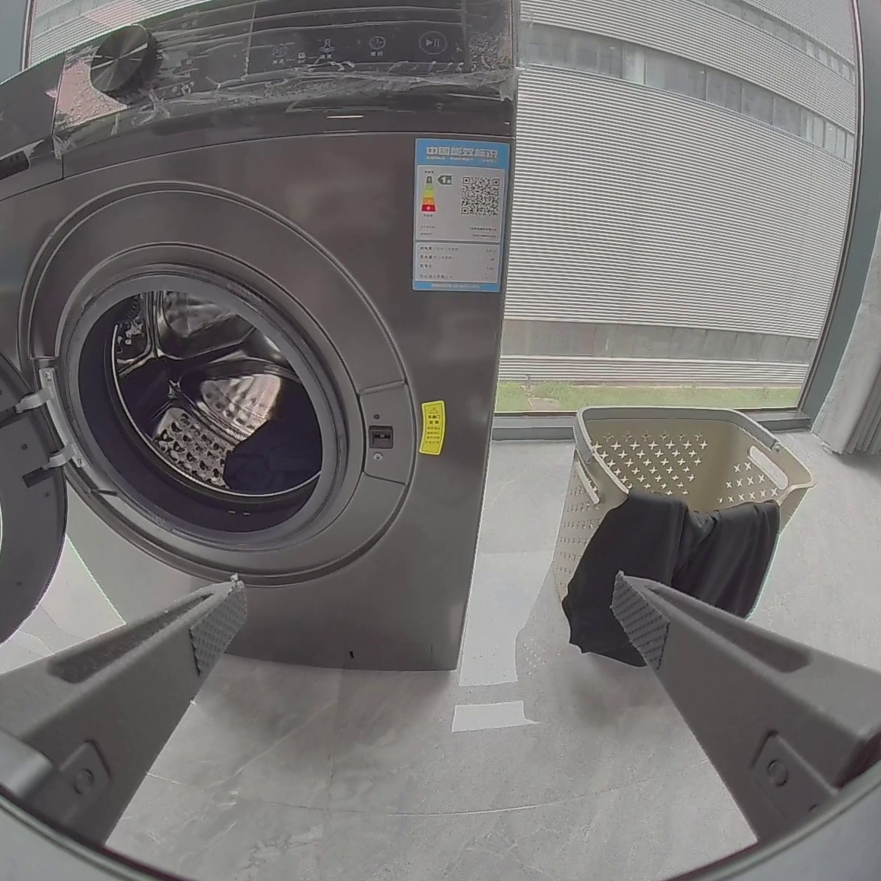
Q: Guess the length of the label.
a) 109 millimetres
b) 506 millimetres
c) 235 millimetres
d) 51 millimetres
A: a)
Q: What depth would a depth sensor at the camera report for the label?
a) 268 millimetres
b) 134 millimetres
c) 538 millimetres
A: a)
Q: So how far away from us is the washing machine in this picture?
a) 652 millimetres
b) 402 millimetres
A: b)
